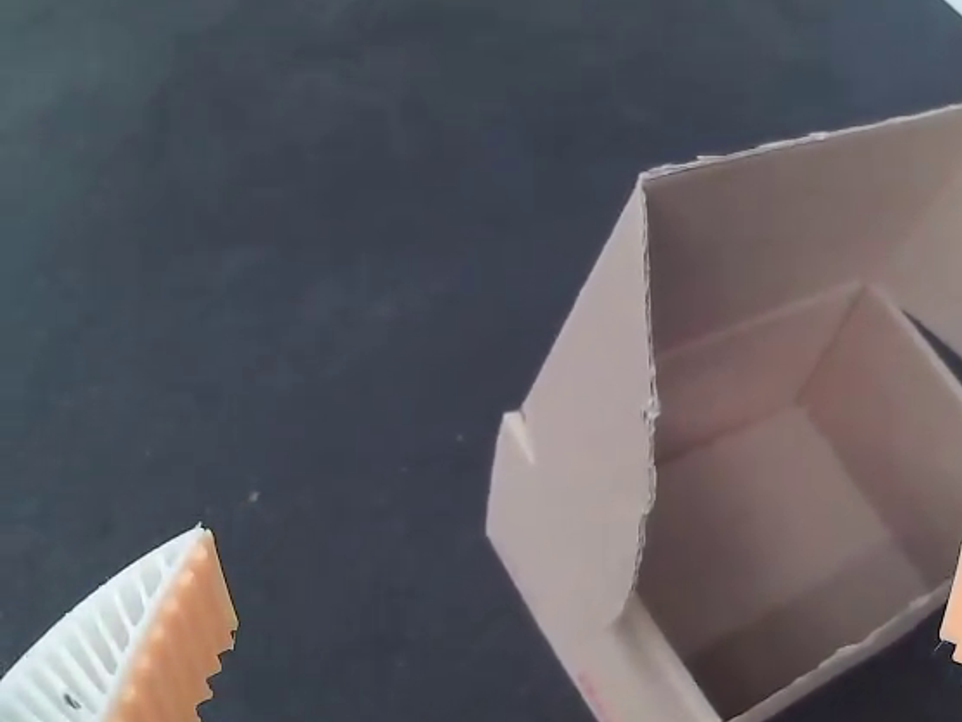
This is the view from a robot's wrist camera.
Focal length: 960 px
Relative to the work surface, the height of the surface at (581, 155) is 0.0 centimeters.
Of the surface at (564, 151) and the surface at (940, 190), the surface at (940, 190) is higher.
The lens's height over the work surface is 34.9 centimeters.
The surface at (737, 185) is 19.0 centimeters above the work surface.
